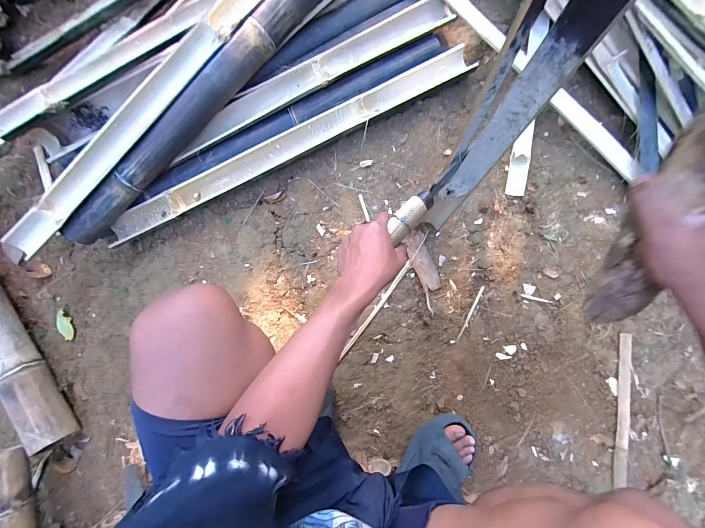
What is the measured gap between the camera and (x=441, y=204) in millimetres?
639

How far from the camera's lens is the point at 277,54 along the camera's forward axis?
676 millimetres

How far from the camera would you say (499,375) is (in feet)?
2.049

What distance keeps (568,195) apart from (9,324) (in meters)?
1.304

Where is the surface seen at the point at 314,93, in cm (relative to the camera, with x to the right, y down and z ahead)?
(-8.3, -37.7, 67.8)

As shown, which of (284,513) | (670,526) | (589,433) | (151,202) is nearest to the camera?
(670,526)

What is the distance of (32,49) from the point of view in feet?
2.546

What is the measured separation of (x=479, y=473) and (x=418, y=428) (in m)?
0.149

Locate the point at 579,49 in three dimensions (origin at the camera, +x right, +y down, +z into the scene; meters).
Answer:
(0.201, -0.190, 0.271)

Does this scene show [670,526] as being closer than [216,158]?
Yes

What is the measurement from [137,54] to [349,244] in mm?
666

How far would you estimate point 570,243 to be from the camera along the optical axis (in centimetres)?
63.6

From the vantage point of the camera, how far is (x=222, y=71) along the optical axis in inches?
24.18

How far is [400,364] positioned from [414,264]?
213mm

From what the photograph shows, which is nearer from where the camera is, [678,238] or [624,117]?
[678,238]

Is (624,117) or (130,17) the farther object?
(130,17)

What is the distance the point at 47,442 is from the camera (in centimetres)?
66.2

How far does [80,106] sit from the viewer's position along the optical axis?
2.120ft

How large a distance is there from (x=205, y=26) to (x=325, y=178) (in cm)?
36.8

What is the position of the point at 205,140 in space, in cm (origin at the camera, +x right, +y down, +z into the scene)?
(-33.1, -27.8, 68.8)

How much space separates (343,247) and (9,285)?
0.934 metres

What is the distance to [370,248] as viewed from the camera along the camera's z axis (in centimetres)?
39.8

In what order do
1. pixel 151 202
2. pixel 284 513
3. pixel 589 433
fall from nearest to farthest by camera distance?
pixel 284 513, pixel 589 433, pixel 151 202
